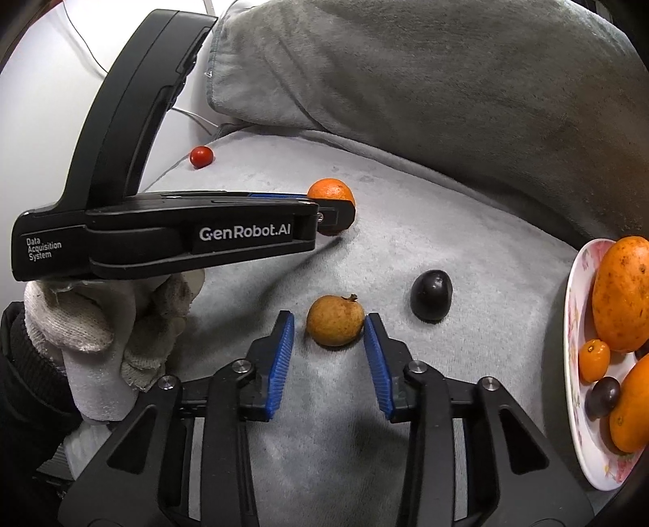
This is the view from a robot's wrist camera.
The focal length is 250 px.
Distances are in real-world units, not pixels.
distance from pixel <328, 192> to pixel <414, 208>?
around 6.9 cm
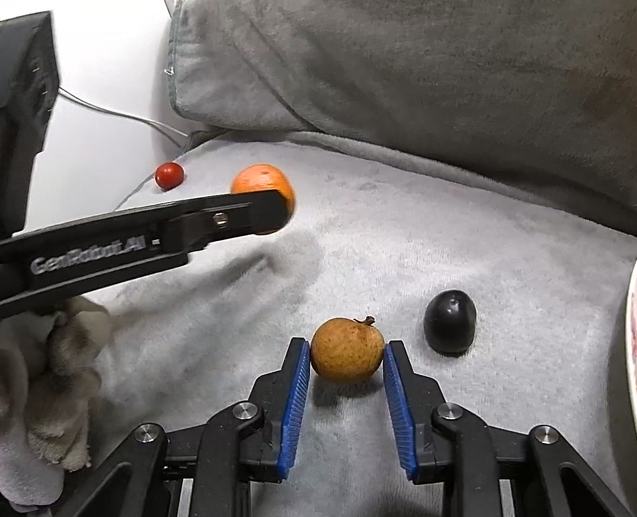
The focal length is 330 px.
distance from pixel <605, 195> to pixel <112, 120>?
around 47.7 cm
